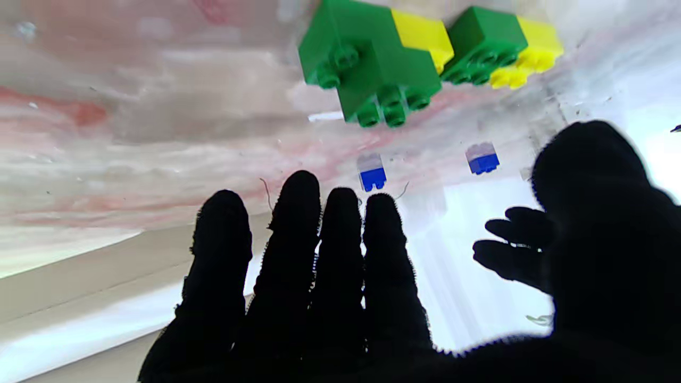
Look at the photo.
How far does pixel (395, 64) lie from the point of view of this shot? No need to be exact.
I'd estimate 0.11 meters.
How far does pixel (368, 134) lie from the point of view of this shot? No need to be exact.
I'd estimate 0.26 meters.
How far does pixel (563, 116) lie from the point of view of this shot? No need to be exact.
I'd estimate 0.33 meters.
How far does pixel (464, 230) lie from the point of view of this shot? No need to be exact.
I'd estimate 0.69 meters.
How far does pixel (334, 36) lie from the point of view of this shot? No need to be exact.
I'd estimate 0.11 meters.
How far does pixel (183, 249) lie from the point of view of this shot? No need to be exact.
I'd estimate 0.44 meters.
